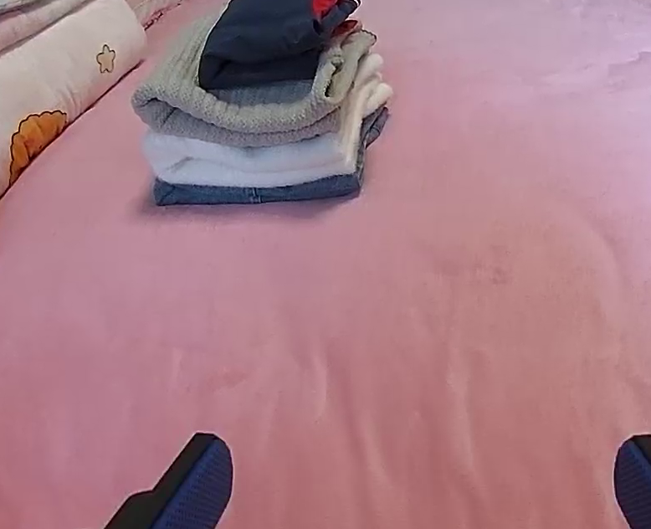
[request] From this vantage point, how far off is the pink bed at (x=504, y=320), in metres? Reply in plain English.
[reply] In this image, the depth of the pink bed at (x=504, y=320) is roughly 0.430 metres.
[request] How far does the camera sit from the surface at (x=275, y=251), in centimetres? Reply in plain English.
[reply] The surface at (x=275, y=251) is at a depth of 54.8 centimetres.
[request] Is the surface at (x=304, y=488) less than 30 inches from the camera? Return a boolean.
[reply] True
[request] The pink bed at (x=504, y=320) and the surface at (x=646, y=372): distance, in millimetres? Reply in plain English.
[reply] Measured point to point, the pink bed at (x=504, y=320) and the surface at (x=646, y=372) are 134 millimetres apart.
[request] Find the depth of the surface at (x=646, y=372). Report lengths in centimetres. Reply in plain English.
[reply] The range from the camera to the surface at (x=646, y=372) is 36.2 centimetres.
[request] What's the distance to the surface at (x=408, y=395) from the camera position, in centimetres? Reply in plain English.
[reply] In this image, the depth of the surface at (x=408, y=395) is roughly 39.2 centimetres.
